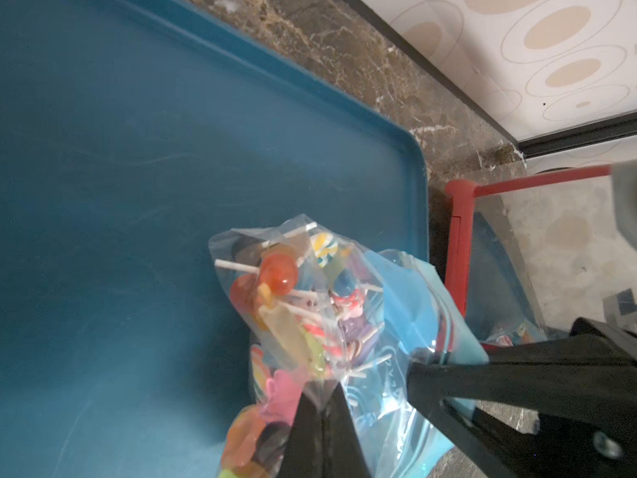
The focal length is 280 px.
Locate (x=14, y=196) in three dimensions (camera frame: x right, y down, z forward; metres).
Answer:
(-0.105, -0.014, 0.096)

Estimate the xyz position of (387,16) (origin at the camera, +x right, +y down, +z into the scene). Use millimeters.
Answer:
(72, -216, 285)

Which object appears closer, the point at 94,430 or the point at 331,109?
the point at 94,430

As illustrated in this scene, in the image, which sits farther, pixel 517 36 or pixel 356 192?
pixel 517 36

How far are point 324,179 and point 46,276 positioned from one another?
145 millimetres

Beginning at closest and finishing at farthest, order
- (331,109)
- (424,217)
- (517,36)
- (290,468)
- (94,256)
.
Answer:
(290,468) < (94,256) < (331,109) < (424,217) < (517,36)

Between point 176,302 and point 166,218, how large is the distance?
3.6 centimetres

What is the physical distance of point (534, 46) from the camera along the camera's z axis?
332 millimetres

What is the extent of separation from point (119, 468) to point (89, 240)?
0.282 feet

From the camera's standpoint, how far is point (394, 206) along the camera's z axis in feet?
0.80

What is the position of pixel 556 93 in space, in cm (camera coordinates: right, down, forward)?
(36.3, -20.7, 41.8)

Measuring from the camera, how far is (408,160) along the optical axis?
10.21 inches

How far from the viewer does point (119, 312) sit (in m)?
0.11

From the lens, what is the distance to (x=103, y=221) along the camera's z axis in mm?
112

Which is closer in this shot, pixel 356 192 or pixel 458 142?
pixel 356 192

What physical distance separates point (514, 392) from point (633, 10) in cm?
41.7

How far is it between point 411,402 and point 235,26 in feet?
0.67

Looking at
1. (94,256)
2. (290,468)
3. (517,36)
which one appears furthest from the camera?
(517,36)

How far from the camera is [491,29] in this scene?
12.12 inches

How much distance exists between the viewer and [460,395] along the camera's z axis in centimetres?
11.1

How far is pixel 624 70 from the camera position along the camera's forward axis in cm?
36.8

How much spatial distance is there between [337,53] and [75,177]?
0.19m

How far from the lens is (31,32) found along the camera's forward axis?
10.1 cm
